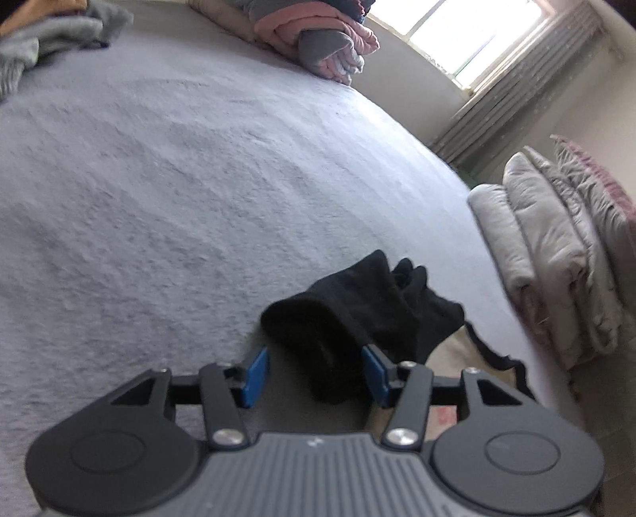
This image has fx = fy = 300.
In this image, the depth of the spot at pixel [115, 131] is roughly 19 centimeters.
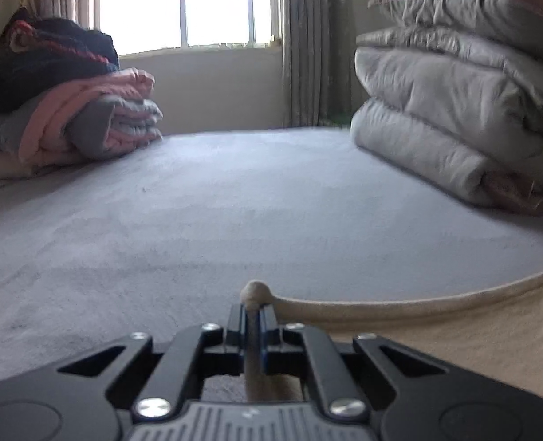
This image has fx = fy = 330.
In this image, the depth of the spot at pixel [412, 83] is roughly 62 centimeters.
